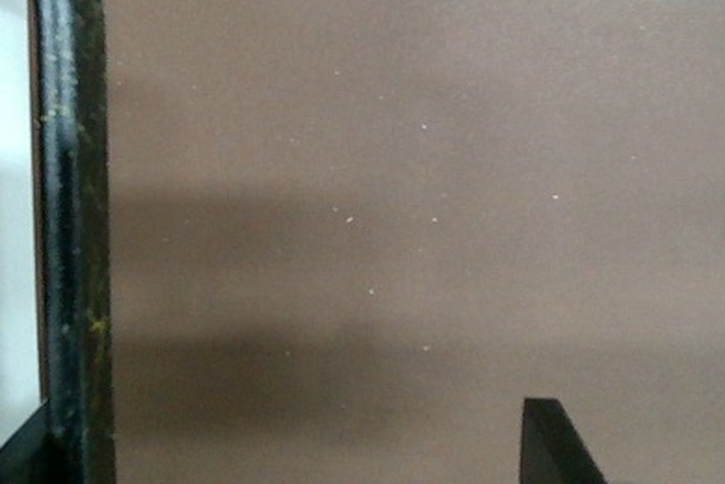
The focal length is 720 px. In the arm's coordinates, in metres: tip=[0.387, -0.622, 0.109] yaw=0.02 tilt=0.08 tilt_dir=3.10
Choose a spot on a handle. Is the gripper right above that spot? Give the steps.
Handle: at (67, 252)
Where the gripper would land: (353, 299)
Offset right in the image ≈ -0.032 m
Offset up in the image ≈ 0.053 m
Image right, in the arm's axes = (cos(yaw), sin(yaw)) = (cos(0.02), sin(0.02)) = (1.000, 0.020)
Image up, in the arm's axes = (-sin(yaw), cos(yaw)) = (-0.020, 1.000)
Move = offset right * image right + offset up * image up = -0.032 * (1.000, 0.020) + 0.053 * (-0.020, 1.000) = (-0.033, 0.052) m
New position = tip + move = (0.387, -0.622) + (-0.033, 0.052) = (0.354, -0.570) m
Distance to move = sqrt((-0.033)^2 + 0.052^2) = 0.062 m
Lined up (within 0.02 m)? 0.062 >= 0.02, so no
